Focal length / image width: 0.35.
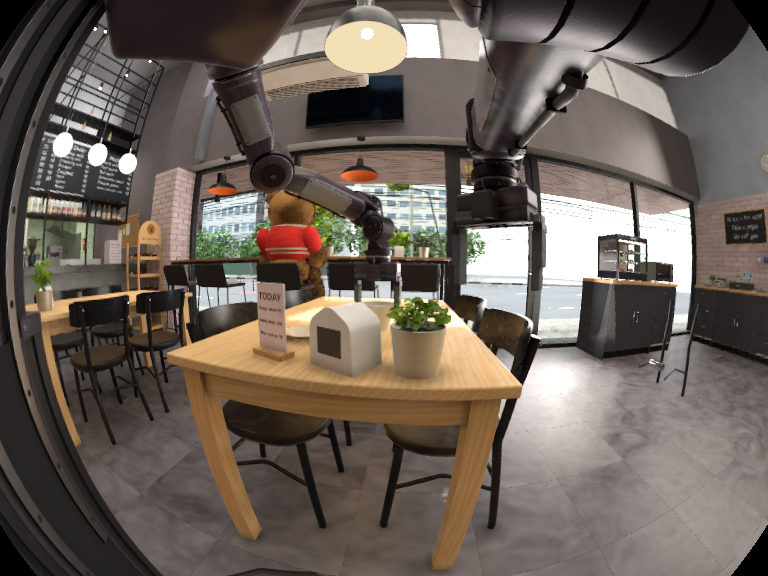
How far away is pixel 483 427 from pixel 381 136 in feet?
9.815

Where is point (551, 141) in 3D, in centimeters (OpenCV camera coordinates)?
(201.9, -176.6, 250.9)

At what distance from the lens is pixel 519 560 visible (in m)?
0.498

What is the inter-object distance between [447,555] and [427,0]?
5553 mm

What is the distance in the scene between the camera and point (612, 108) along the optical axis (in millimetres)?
2319

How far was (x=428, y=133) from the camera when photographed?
104.65 inches

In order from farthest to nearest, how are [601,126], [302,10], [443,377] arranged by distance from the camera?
[302,10] → [601,126] → [443,377]

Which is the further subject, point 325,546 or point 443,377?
point 325,546

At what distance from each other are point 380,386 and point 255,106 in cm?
54.4

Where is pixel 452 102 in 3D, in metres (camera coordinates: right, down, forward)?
(0.800, -2.166, 2.594)

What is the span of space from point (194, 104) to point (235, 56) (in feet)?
15.795

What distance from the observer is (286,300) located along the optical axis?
4.841 ft

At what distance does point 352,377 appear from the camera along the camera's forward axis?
0.490m

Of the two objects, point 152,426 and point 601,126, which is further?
point 601,126

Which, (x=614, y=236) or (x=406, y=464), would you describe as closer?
(x=406, y=464)

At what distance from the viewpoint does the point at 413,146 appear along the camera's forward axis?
2.878 meters

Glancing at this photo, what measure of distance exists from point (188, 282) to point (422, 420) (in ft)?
10.711

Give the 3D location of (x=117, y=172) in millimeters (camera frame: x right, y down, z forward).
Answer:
(-4188, -1815, 2507)

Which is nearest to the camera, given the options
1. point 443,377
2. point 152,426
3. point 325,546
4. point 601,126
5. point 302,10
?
point 443,377

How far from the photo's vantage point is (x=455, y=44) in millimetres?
2681

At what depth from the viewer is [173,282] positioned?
2574 mm

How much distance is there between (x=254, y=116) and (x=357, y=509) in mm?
1276

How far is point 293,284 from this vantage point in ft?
7.391
